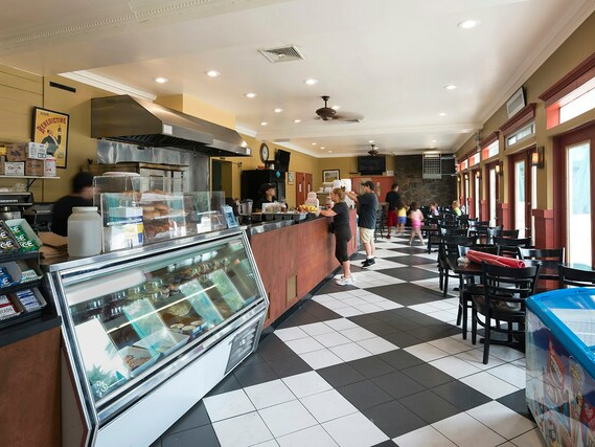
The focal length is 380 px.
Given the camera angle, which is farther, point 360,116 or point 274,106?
point 274,106

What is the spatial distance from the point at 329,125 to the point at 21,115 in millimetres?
6474

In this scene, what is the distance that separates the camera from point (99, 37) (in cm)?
349

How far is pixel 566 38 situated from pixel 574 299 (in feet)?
11.7

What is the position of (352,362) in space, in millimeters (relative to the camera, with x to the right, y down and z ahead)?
(451, 1137, 3084)

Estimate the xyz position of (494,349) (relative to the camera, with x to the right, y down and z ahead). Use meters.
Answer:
(1.74, 1.11, 3.38)

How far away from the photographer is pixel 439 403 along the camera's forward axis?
2486 mm

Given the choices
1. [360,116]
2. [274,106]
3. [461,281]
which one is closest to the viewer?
[461,281]

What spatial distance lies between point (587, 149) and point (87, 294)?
5184 mm

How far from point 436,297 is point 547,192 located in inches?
79.7

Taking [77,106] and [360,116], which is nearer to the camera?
[77,106]

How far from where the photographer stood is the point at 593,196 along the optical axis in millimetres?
4213

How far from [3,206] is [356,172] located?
14.1 metres

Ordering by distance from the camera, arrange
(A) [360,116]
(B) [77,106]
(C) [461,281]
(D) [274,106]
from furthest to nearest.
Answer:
1. (D) [274,106]
2. (A) [360,116]
3. (B) [77,106]
4. (C) [461,281]

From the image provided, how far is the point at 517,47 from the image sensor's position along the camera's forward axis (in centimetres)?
469

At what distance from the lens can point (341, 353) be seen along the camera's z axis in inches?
129

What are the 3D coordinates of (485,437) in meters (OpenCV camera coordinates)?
(1.06, 1.20, 2.14)

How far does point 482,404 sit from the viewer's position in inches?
97.3

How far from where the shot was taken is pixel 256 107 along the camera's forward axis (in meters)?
7.45

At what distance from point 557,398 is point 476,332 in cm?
184

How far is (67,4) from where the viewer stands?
3260mm

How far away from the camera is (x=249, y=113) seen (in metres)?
7.98
